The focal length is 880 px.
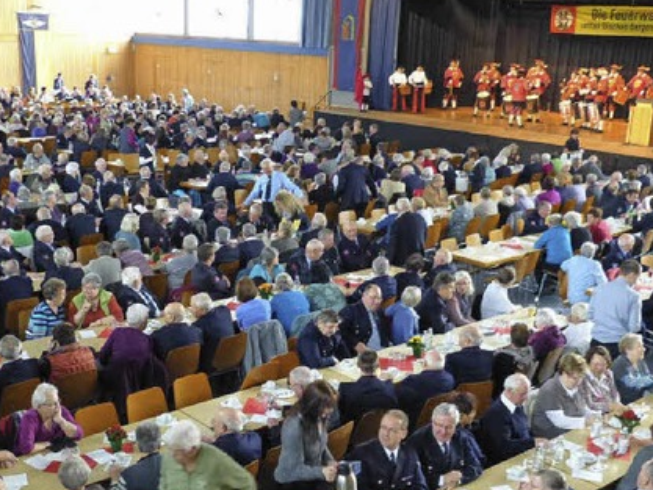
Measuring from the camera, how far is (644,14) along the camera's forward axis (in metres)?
24.7

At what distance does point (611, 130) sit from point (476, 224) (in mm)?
12536

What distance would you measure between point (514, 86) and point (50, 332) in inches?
742

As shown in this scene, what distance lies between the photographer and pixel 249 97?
105 feet

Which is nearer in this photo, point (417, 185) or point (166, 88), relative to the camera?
point (417, 185)

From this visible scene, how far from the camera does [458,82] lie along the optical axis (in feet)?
87.8

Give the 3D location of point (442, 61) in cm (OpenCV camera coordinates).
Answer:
(356, -566, 2745)

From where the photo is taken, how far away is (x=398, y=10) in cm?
2560

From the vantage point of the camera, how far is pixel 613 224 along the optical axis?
1343 centimetres

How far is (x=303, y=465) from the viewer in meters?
5.73

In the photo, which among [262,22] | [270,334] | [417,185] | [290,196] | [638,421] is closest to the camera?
[638,421]

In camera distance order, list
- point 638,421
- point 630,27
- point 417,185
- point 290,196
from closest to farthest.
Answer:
point 638,421, point 290,196, point 417,185, point 630,27

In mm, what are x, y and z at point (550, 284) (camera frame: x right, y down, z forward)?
(3261, 574, 13047)

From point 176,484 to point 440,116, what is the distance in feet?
71.4

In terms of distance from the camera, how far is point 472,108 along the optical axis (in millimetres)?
28321

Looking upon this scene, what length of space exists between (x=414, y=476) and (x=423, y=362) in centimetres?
233

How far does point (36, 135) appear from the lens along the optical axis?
68.6 ft

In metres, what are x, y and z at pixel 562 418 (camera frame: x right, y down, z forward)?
(1.82, 1.34, 6.88)

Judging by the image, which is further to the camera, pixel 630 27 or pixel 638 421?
pixel 630 27

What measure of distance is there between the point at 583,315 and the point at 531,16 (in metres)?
20.8

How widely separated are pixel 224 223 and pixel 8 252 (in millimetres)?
3297

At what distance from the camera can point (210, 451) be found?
200 inches
